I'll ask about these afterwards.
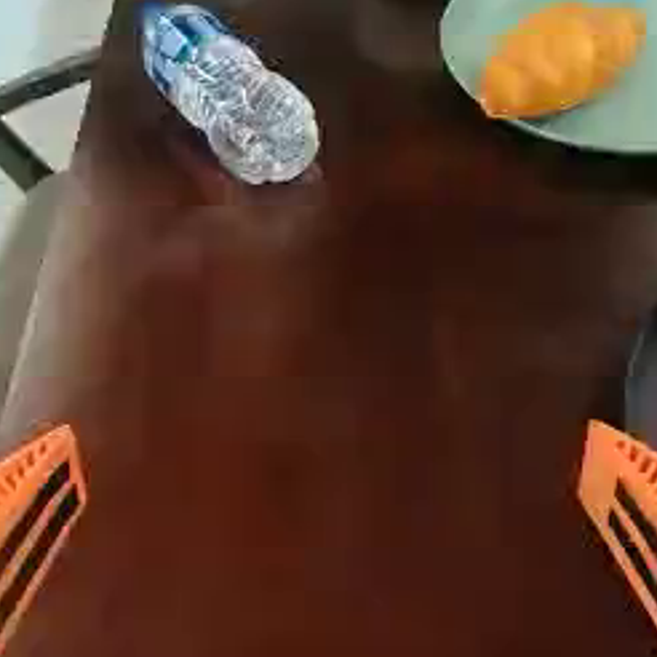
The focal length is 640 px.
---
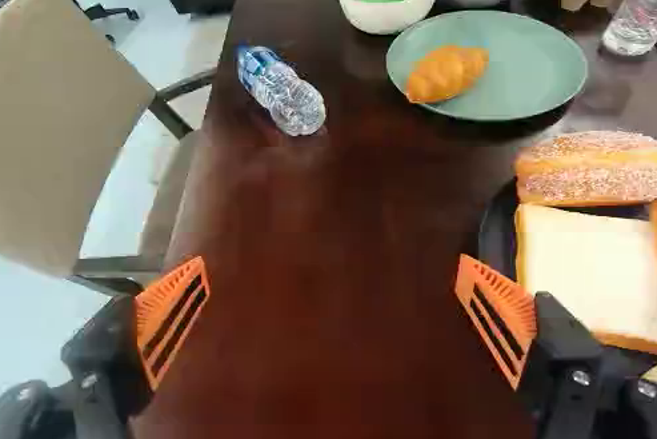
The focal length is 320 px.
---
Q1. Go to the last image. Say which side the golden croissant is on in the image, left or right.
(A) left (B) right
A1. (B) right

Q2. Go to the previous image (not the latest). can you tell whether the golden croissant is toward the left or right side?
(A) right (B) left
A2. (A) right

